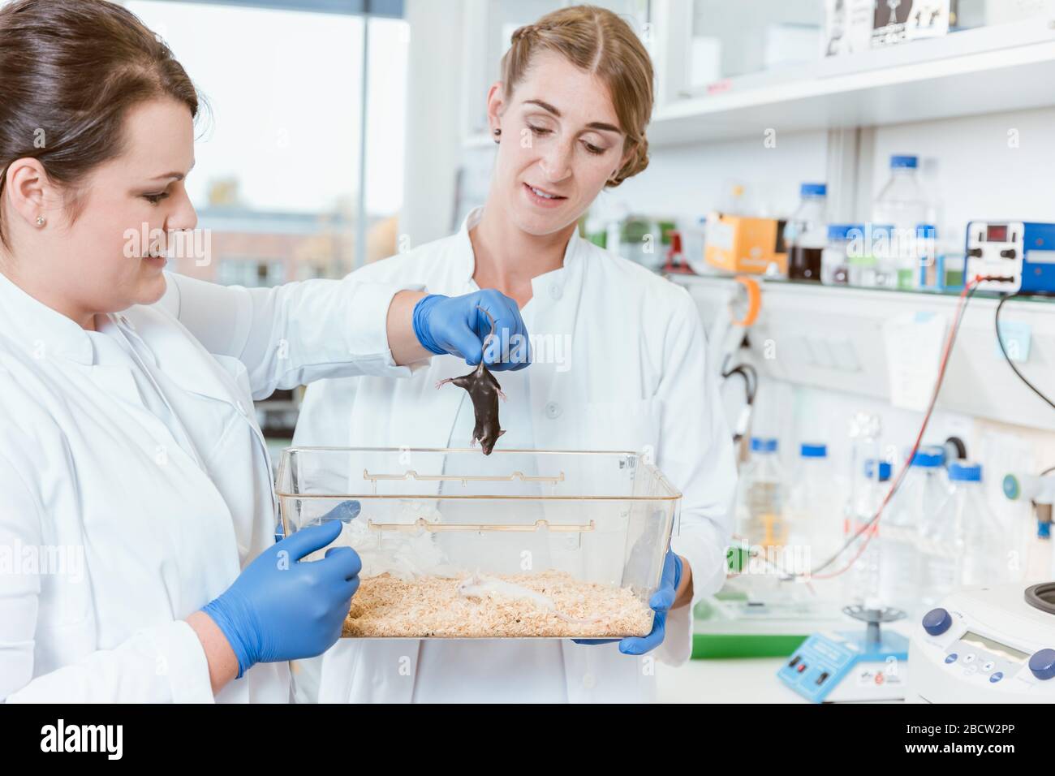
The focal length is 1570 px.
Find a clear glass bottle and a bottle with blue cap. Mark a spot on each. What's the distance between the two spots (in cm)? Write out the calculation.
Clear glass bottle: pixel (910, 531), depth ≈ 225.7 cm
Bottle with blue cap: pixel (904, 218), depth ≈ 228.4 cm
Difference in the image plane ≈ 45.3 cm
Depth difference = 228.4 - 225.7 = 2.7 cm
Total distance = sqrt(difference in the image plane^2 + depth difference^2) = sqrt(45.3^2 + 2.7^2) = 45.4 cm
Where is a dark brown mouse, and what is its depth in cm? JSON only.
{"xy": [482, 397], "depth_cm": 162.5}
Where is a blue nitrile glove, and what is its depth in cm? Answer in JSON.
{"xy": [290, 597], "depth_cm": 143.7}
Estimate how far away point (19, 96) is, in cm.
141.0
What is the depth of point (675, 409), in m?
1.796
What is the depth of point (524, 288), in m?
1.865
